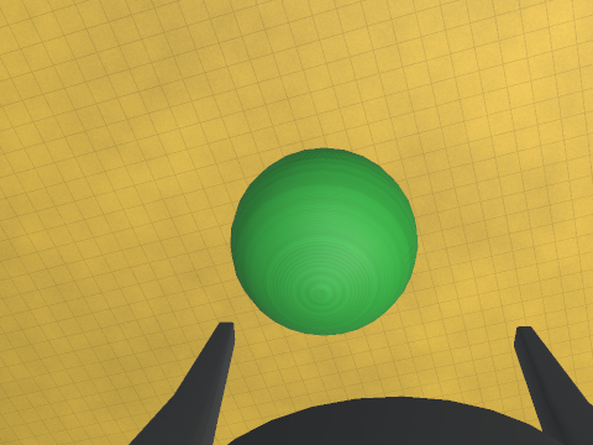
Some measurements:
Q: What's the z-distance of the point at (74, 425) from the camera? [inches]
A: approximately 13.3 in
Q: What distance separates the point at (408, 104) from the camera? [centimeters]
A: approximately 24.8 cm
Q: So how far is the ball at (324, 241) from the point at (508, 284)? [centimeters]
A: approximately 11.4 cm
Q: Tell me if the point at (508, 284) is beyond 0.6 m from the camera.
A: nope
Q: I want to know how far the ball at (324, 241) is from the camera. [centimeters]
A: approximately 20.6 cm
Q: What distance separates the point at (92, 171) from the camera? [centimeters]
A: approximately 27.0 cm
